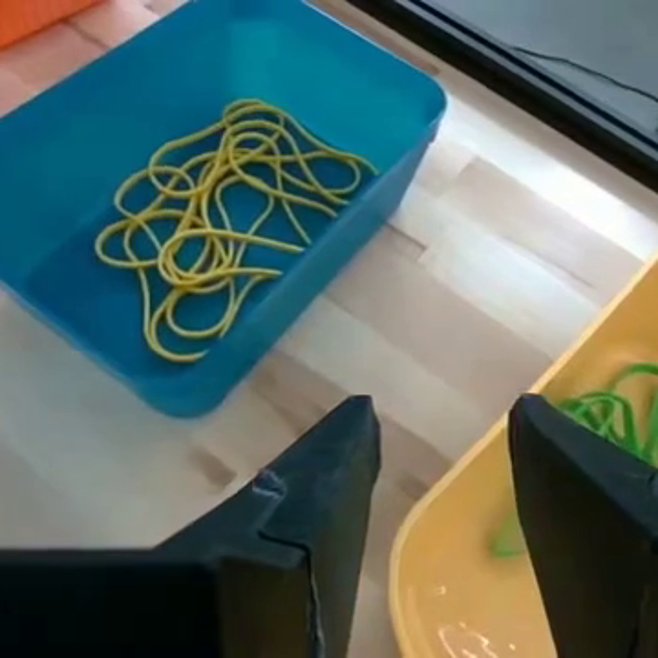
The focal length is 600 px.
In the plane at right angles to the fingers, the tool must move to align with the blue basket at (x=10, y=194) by 16.7 centimeters to the left and 2.0 centimeters up.
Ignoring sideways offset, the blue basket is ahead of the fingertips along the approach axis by 14.6 centimeters.
